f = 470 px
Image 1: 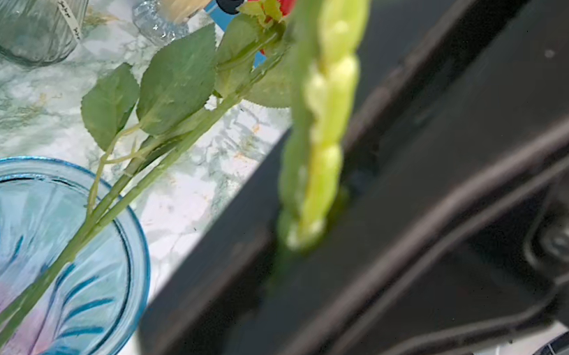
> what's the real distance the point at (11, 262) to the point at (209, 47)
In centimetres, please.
14.9 centimetres.
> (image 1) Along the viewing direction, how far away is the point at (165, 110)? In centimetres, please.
23.6 centimetres.
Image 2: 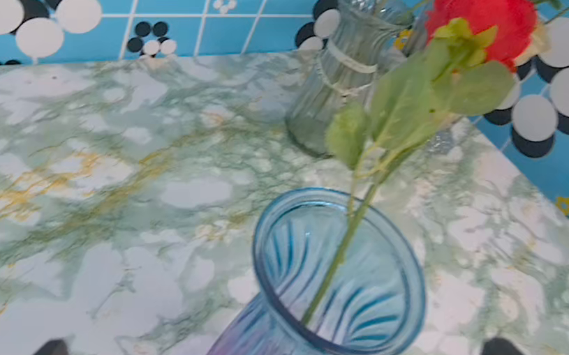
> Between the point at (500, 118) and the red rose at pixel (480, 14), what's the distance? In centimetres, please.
63.2 centimetres.
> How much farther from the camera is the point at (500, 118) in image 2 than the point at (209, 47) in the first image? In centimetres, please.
65.9 centimetres.
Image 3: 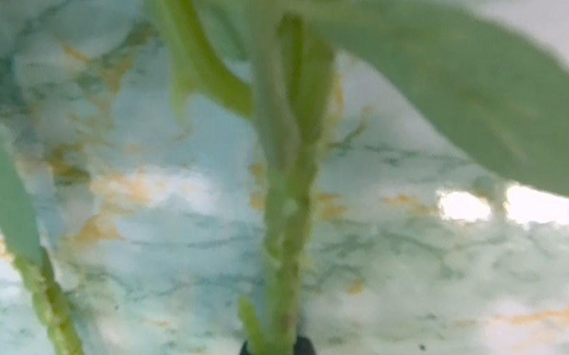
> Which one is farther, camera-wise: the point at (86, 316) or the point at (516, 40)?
The point at (86, 316).
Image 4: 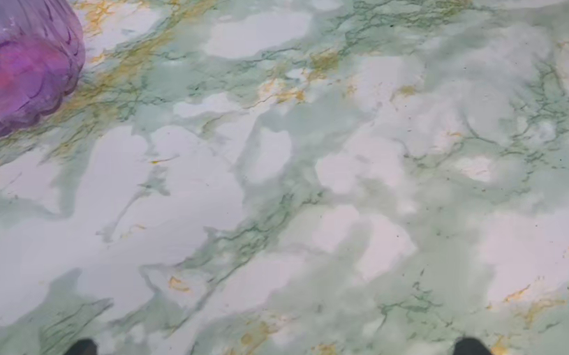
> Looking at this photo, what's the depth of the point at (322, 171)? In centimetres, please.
29.3 centimetres.
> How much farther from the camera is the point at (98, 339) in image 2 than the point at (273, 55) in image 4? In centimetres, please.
8.7 centimetres.
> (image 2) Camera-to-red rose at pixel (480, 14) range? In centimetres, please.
32.4 centimetres.
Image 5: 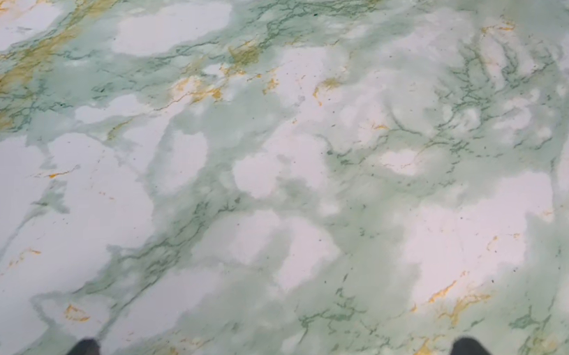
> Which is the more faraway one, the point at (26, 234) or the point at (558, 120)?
The point at (558, 120).
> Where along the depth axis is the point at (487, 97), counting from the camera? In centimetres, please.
31.0 centimetres.
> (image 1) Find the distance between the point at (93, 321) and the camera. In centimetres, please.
23.2 centimetres.
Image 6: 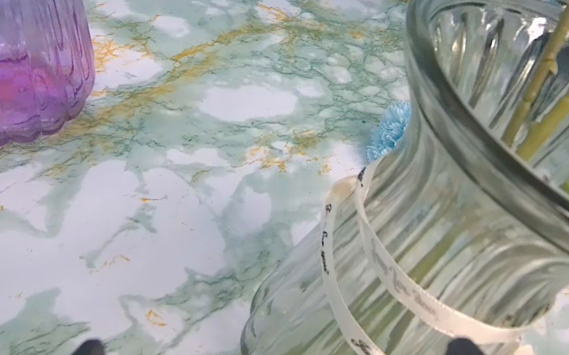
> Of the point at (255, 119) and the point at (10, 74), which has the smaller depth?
The point at (10, 74).
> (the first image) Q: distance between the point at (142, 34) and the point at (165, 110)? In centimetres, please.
51.0 centimetres.
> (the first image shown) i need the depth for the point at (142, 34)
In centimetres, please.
68.9 centimetres.
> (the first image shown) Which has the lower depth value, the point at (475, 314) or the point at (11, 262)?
The point at (475, 314).
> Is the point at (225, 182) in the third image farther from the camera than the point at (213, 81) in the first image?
No.
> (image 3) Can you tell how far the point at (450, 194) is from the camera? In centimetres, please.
7.7 centimetres.
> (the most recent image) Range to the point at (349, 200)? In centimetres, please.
17.9 centimetres.
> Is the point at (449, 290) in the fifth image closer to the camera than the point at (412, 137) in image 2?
Yes.
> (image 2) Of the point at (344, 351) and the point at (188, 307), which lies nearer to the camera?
The point at (344, 351).
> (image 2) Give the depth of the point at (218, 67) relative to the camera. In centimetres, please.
73.0 centimetres.
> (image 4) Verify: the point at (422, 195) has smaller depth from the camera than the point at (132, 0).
Yes.
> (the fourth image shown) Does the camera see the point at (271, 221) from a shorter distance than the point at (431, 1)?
Yes.
